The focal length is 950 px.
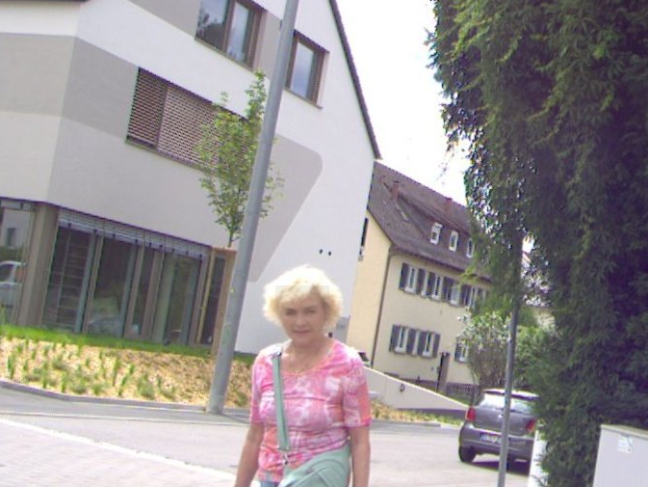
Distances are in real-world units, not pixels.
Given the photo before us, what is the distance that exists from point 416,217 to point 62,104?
1206 inches

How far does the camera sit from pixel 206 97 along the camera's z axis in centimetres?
2591

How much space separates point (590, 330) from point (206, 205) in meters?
19.1

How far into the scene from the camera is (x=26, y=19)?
76.5 ft

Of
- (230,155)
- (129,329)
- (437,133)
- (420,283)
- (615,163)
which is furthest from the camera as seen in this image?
(420,283)

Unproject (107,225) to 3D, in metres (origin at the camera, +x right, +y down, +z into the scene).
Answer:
(-4.78, -0.34, 23.73)

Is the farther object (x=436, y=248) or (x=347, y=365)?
(x=436, y=248)

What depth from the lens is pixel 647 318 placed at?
6843 millimetres

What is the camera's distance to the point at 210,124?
26.4m

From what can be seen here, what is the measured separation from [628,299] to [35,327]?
17.4 metres

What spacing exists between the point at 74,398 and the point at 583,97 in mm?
11806

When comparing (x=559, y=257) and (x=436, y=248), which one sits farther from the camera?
(x=436, y=248)

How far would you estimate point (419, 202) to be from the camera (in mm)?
53532

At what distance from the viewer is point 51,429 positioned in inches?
498

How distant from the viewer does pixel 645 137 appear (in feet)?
21.7

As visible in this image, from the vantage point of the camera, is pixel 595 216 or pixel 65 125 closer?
pixel 595 216

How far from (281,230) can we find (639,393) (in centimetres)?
2204

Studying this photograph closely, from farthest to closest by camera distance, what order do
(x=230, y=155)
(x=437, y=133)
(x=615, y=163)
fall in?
1. (x=230, y=155)
2. (x=437, y=133)
3. (x=615, y=163)

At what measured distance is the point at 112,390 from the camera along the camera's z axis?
1752cm

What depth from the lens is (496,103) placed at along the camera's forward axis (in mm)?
6992

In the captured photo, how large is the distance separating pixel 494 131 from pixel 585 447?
2.60 metres

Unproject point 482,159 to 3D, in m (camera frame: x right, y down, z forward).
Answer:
(1.42, -0.73, 8.49)

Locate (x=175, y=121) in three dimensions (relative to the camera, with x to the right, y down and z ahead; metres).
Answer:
(-3.48, -2.87, 25.36)
